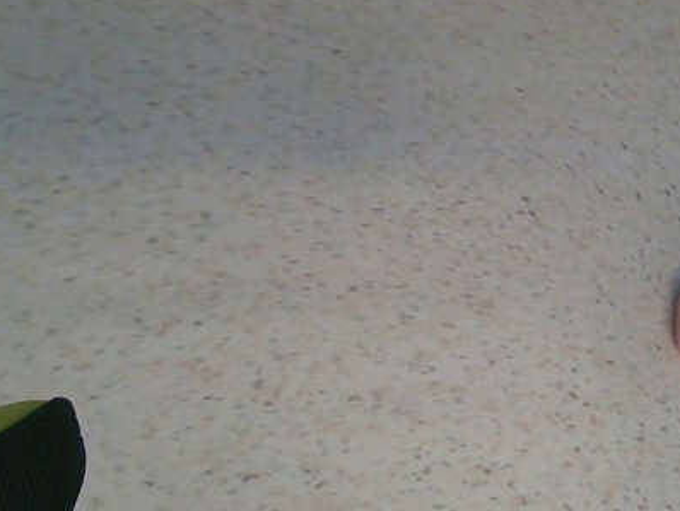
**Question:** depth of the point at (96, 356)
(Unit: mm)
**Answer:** 302 millimetres.

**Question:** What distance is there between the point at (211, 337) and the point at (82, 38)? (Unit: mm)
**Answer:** 171 millimetres.

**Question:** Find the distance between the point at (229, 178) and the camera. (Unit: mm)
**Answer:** 336 millimetres.

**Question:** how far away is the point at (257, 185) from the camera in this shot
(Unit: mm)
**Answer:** 337 millimetres.

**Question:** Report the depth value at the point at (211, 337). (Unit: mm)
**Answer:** 312 millimetres.

